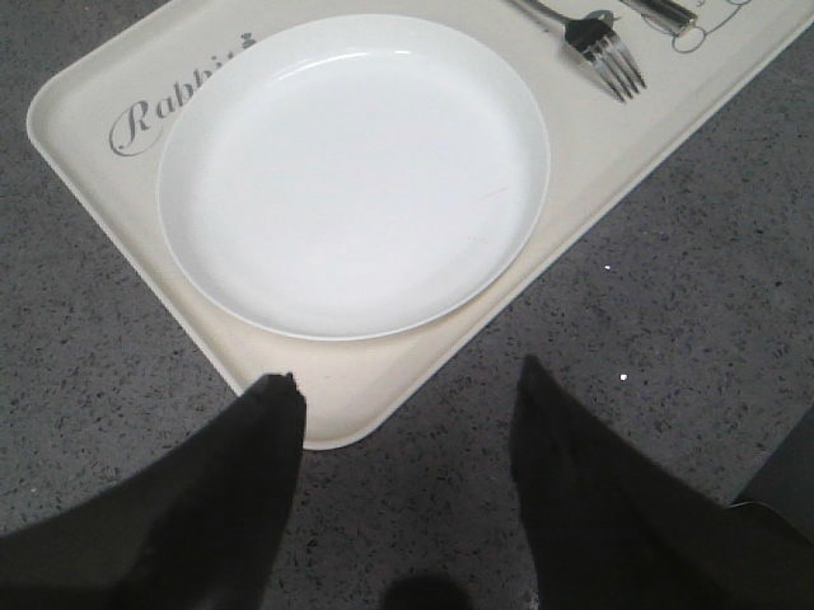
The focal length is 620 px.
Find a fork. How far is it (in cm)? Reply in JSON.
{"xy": [589, 34], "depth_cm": 31.9}
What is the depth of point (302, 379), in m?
0.27
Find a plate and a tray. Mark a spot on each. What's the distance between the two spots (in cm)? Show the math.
Plate: at (354, 172), depth ≈ 31.1 cm
Tray: at (99, 120), depth ≈ 34.3 cm
Difference in the image plane ≈ 14.5 cm
Depth difference = 34.3 - 31.1 = 3.2 cm
Total distance = √(difference in the image plane² + depth difference²) = √(14.5² + 3.2²) = 14.8 cm
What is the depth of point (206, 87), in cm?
32.0
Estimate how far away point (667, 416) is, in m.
0.25
